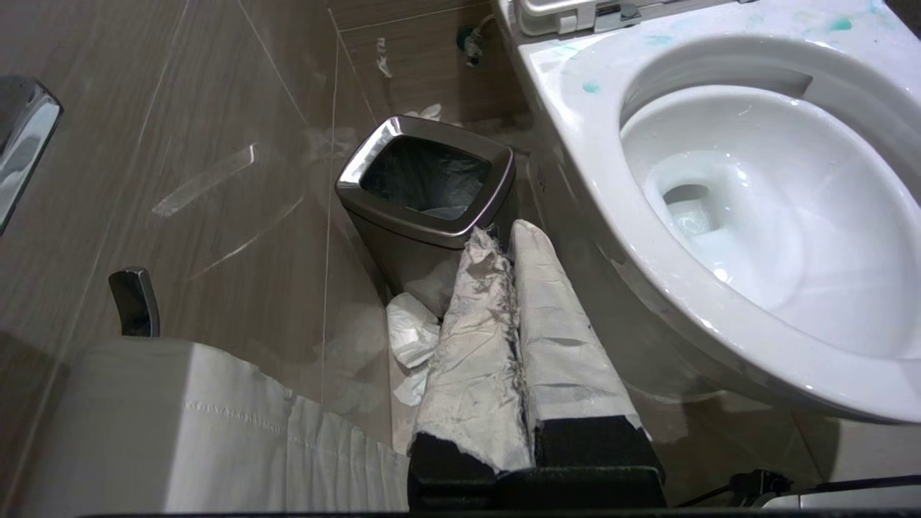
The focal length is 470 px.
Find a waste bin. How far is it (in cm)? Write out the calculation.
Pixel: (423, 185)
Endpoints: (375, 260), (484, 137)
Span in pixels = √((484 - 375)² + (260 - 137)²) = 164 px
Physical span ≈ 25.9 cm
Distance from the camera = focal length · physical span / span in pixels = 470 · 25.9 / 164 = 74.2 cm
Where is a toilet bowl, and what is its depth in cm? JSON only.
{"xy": [724, 173], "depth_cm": 64.1}
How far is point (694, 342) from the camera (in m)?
0.400
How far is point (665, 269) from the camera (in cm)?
40.1
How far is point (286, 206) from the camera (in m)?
0.542
